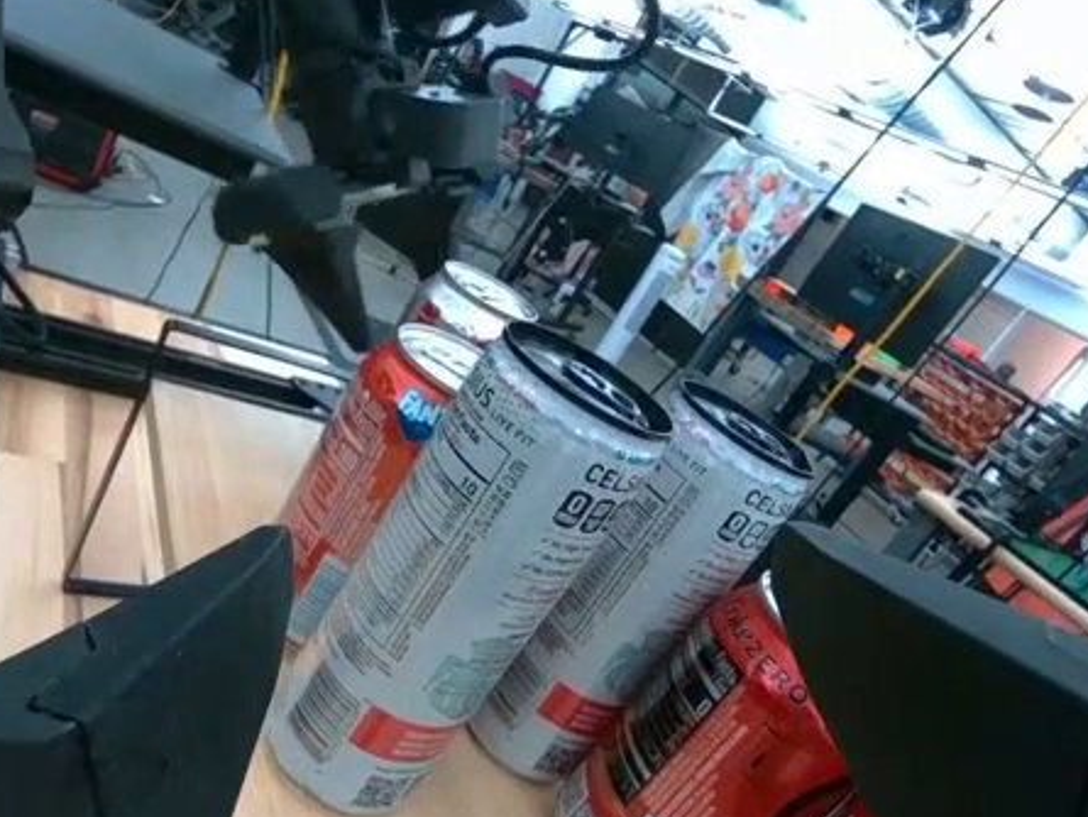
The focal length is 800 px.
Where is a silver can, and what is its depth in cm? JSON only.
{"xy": [553, 434], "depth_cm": 19.7}
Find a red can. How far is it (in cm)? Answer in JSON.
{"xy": [411, 373], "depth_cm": 25.9}
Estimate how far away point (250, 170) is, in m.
1.02
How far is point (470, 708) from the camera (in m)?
0.23
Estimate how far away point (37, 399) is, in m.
0.59
